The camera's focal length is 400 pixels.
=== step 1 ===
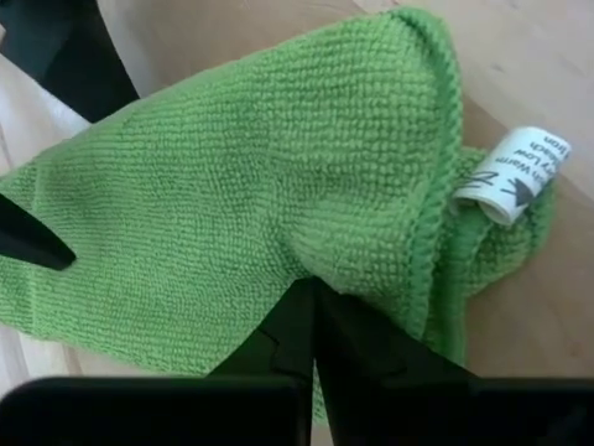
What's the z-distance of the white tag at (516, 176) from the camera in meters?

approx. 0.083 meters

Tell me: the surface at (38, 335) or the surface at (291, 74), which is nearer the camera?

the surface at (291, 74)

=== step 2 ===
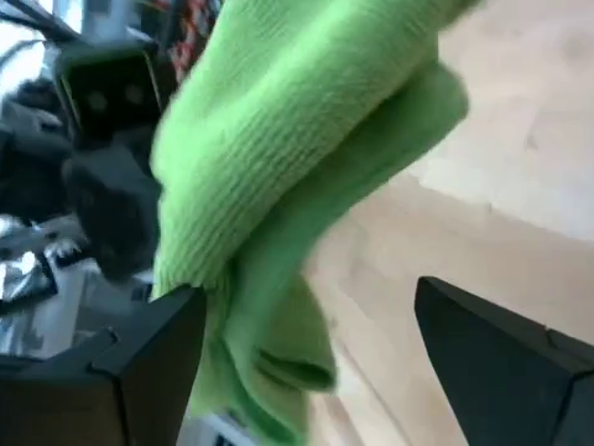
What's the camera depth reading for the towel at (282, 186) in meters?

approx. 0.104 meters

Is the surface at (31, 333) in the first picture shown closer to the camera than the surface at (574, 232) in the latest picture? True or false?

true

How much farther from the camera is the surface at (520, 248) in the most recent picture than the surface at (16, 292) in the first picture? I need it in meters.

0.109 meters

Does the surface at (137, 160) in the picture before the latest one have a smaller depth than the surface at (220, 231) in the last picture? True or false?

false

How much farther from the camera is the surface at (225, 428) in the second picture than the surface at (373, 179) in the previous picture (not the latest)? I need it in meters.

0.509 meters

